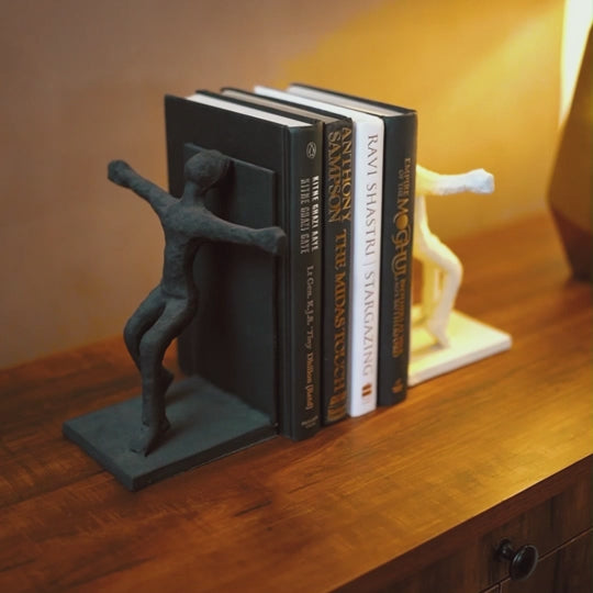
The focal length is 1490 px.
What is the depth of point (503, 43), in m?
1.485
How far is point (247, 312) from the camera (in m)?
1.146
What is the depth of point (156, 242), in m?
1.357
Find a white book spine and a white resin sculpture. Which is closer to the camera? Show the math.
White book spine: pixel (360, 248), depth ~ 113.9 cm
White resin sculpture: pixel (442, 288), depth ~ 130.3 cm
Comparison: 113.9 < 130.3
Answer: white book spine
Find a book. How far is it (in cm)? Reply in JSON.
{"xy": [290, 269], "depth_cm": 110.1}
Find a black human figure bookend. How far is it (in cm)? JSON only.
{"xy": [166, 328], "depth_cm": 110.0}
